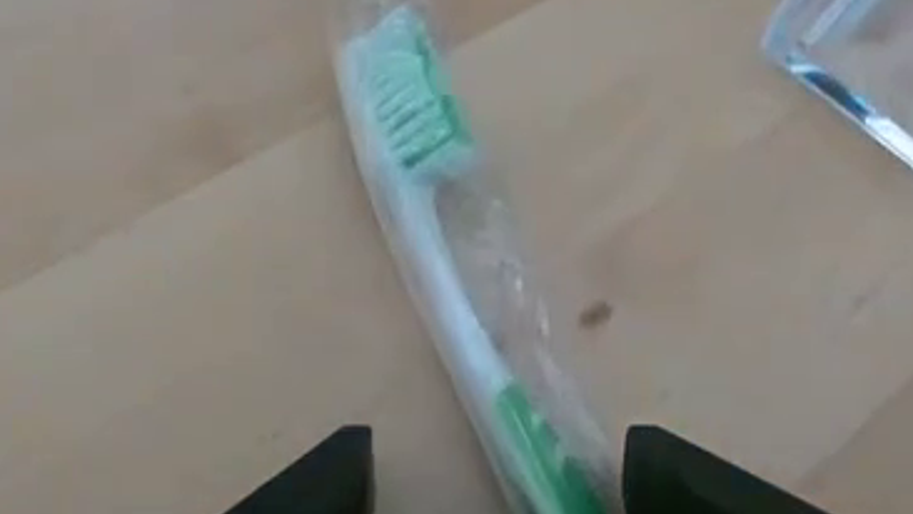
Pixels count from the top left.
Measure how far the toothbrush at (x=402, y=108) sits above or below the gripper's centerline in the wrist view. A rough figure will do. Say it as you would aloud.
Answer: up four centimetres
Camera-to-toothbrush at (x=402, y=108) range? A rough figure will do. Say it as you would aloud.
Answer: fourteen centimetres
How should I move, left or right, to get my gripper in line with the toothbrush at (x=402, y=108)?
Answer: left
